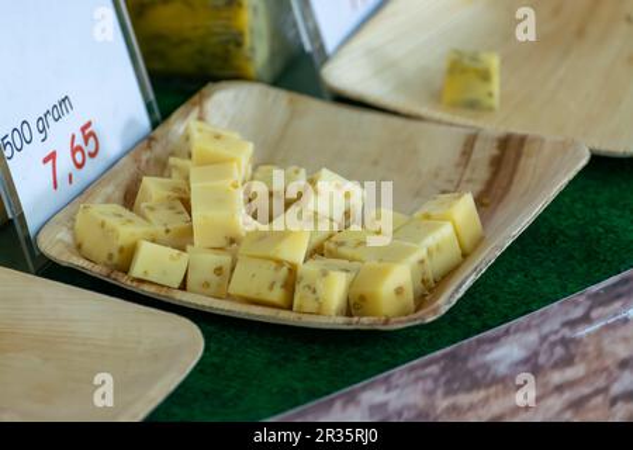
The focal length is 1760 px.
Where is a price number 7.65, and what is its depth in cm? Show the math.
Pixel: (76, 152)
Opposite edges: (52, 186), (94, 132)
Apparent span = sqrt((94 - 52)**2 + (186 - 132)**2) = 68 px
True span ~ 2.6 cm
Distance = focal length * true span / apparent span = 1760 * 2.6 / 68 = 67.3 cm
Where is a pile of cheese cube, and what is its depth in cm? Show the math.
Pixel: (269, 251)
Opposite edges: (78, 214), (469, 253)
Apparent span = sqrt((469 - 78)**2 + (253 - 214)**2) = 393 px
True span ~ 13.9 cm
Distance = focal length * true span / apparent span = 1760 * 13.9 / 393 = 62.2 cm
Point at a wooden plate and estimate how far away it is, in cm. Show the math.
Pixel: (350, 155)
Opposite edges: (42, 231), (587, 159)
Apparent span = sqrt((587 - 42)**2 + (231 - 159)**2) = 550 px
True span ~ 21.8 cm
Distance = focal length * true span / apparent span = 1760 * 21.8 / 550 = 69.8 cm
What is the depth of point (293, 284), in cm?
60.3
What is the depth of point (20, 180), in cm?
63.5
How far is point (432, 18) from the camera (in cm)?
82.0
